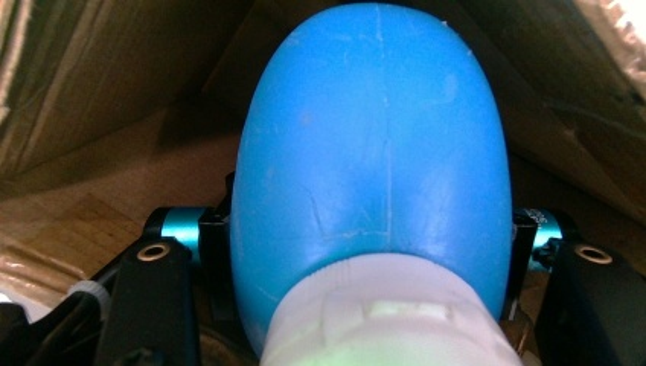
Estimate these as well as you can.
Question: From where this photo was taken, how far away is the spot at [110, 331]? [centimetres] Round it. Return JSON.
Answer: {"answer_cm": 5}

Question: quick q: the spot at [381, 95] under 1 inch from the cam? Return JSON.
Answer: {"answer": false}

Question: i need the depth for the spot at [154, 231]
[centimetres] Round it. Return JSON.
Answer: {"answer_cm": 8}

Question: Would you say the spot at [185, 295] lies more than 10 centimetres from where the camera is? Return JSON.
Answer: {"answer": false}

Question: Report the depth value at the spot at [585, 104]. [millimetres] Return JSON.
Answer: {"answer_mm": 74}

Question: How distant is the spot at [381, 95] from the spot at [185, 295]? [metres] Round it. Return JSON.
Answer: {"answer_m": 0.05}

